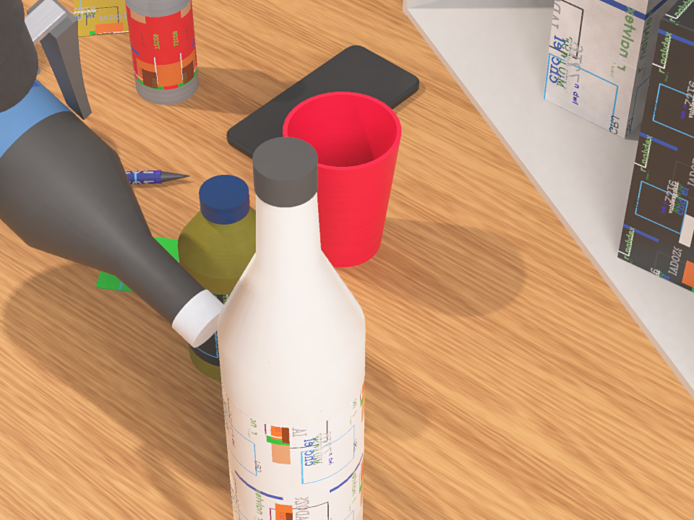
is the camera less than 20 inches away from the spot at <324, 137> no
is the camera less than 60 inches away from the bottle at pixel <90, 210> yes
is the camera less than 22 inches away from the cup at pixel <351, 188> no
is the camera less than 20 inches away from the spot at <272, 65> no
is the camera less than 80 inches away from the spot at <538, 289> yes
